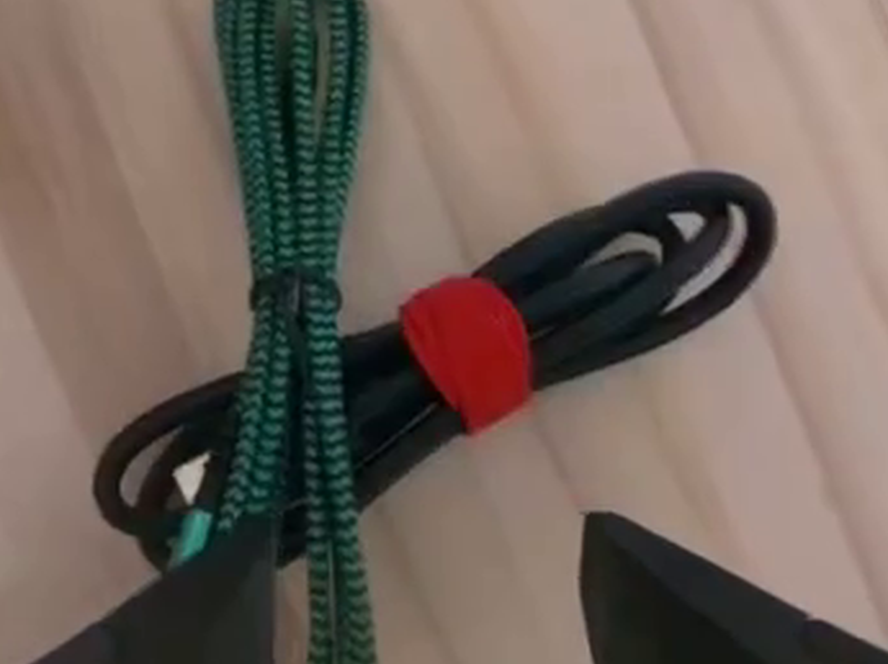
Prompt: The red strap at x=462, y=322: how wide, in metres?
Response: Close to 0.019 metres.

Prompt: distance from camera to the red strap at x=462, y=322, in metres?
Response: About 0.149 metres.

